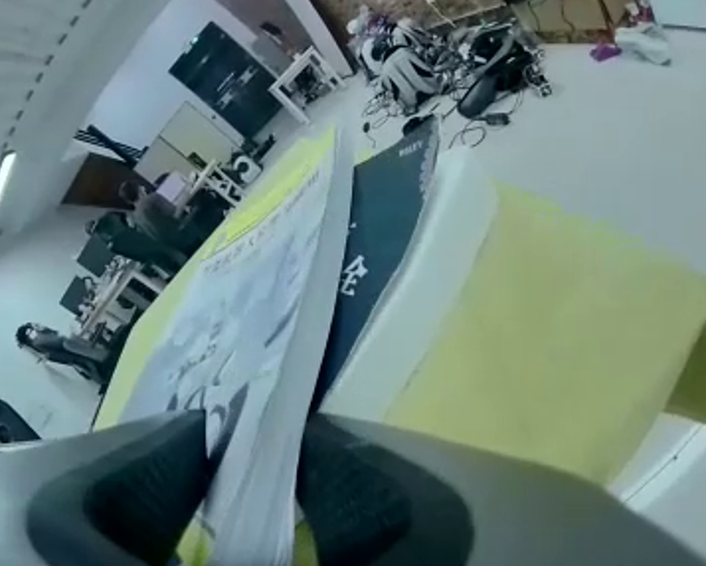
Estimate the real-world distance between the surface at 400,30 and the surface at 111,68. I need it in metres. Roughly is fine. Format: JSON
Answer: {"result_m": 3.5}
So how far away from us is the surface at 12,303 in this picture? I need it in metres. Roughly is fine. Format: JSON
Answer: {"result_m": 2.1}
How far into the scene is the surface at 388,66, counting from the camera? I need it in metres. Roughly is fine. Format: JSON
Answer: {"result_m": 1.9}
